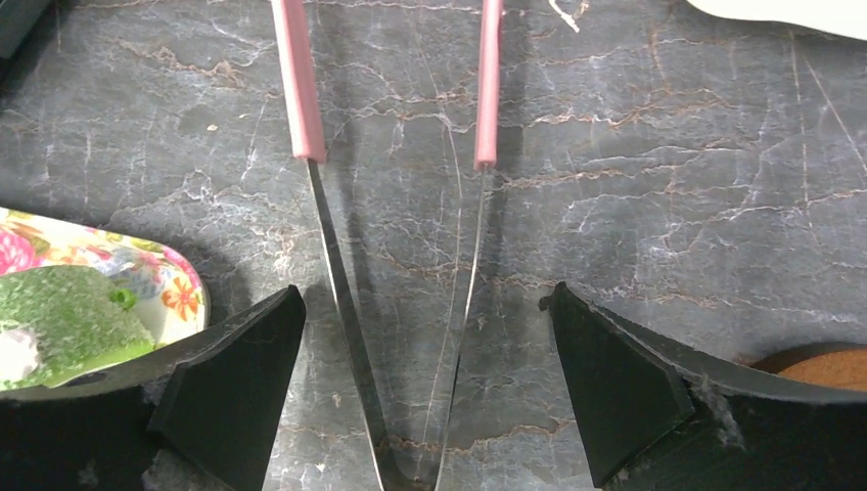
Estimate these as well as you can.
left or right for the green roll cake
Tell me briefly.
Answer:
The green roll cake? left.
